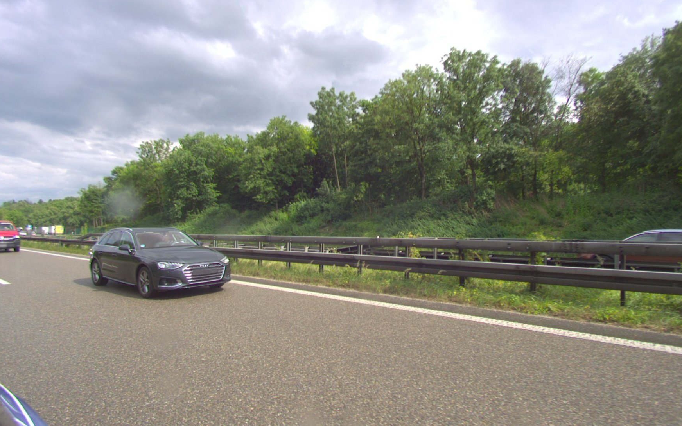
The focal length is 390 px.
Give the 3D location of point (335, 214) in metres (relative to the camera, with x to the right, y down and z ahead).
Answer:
(-0.67, 0.21, 45.02)

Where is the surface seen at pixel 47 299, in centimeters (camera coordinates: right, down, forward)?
(-598, 171, 781)

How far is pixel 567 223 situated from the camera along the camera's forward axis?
3007 centimetres

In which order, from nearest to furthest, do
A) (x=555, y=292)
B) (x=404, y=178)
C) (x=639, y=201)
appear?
(x=555, y=292), (x=639, y=201), (x=404, y=178)

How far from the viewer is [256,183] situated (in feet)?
169

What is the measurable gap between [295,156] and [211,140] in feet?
77.5

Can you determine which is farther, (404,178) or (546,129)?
(404,178)

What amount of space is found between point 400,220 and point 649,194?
19.9 m

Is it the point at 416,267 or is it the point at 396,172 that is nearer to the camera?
the point at 416,267

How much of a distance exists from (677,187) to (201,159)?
6339cm

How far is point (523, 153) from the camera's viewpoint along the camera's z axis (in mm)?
34789

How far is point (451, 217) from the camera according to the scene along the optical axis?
118 feet

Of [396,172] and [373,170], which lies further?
[396,172]

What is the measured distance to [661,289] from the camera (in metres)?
5.64

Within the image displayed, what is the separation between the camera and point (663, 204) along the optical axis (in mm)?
27017

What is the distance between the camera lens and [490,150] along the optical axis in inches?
1377

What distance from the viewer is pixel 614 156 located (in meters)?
34.9

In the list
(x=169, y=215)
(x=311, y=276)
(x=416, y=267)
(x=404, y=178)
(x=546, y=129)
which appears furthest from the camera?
(x=169, y=215)

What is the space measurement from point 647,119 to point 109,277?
39.7 meters

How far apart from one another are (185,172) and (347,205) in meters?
34.9

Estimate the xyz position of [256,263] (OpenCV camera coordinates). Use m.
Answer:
(-2.77, 1.62, 12.73)

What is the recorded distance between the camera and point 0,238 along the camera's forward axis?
23.9 meters

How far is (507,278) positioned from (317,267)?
5.35m
